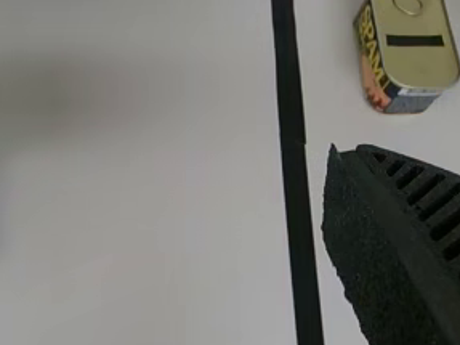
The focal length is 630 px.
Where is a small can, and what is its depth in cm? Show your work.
Location: (401, 28)
Edge pixels: (360, 49), (450, 34)
Apparent size = sqrt((450 - 360)^2 + (49 - 34)^2) = 91 px
Actual size ≈ 6.5 cm
Depth = focal length * actual size / apparent size = 630 * 6.5 / 91 = 45.0 cm
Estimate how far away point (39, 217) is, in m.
0.443
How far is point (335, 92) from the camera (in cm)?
48.9
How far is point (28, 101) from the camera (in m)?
0.482
